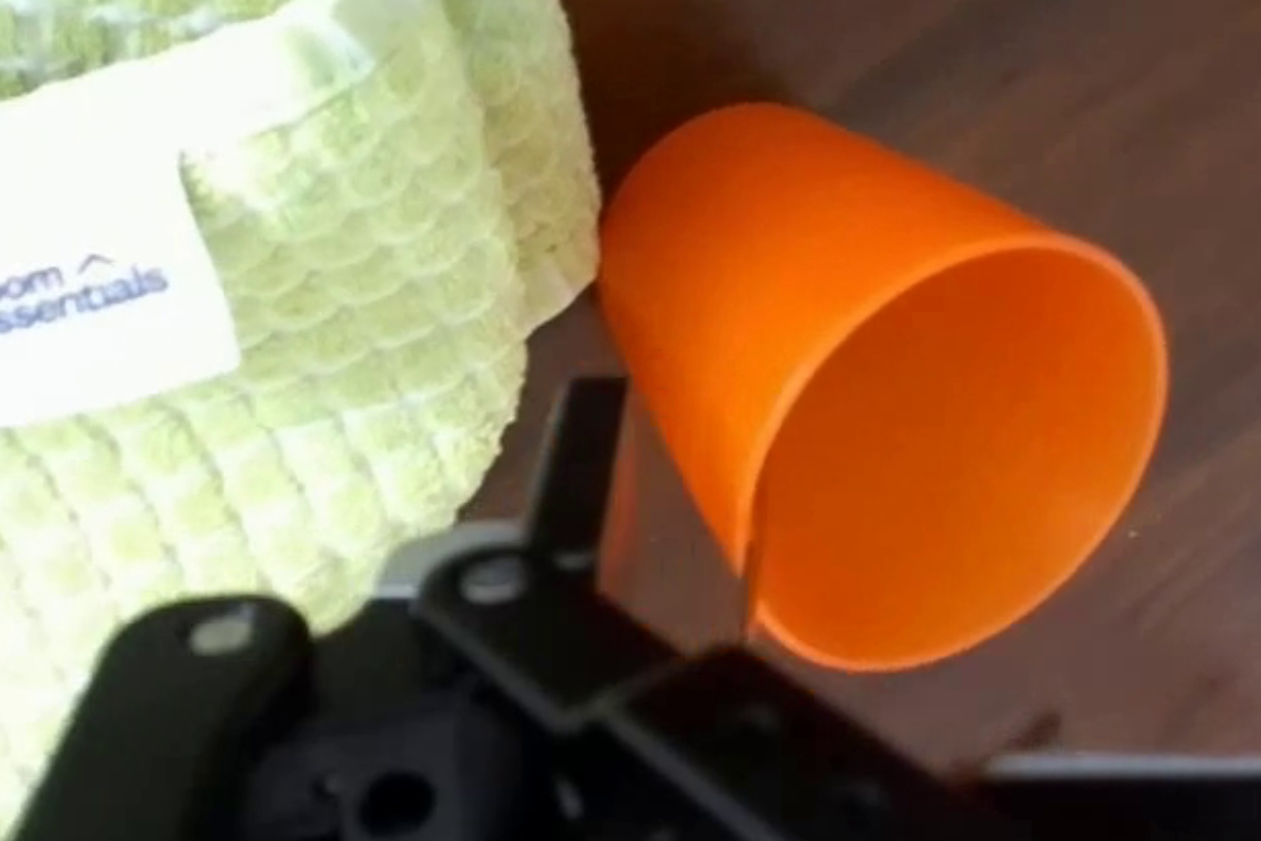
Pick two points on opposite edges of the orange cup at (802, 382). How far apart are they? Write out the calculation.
True span: about 9.3 cm
Endpoints: (600, 287), (1108, 527)
Span in the image = sqrt((1108 - 600)^2 + (527 - 287)^2) = 562 px
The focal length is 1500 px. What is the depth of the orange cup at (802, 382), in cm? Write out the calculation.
Distance = focal length * true span / span in the image = 1500 * 9.3 / 562 = 24.8 cm
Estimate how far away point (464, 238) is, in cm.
19.6
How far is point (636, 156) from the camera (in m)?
0.271
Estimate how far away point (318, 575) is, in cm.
21.3
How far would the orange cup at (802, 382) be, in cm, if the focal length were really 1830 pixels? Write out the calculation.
Distance = focal length * true span / span in the image = 1830 * 9.3 / 562 = 30.3 cm
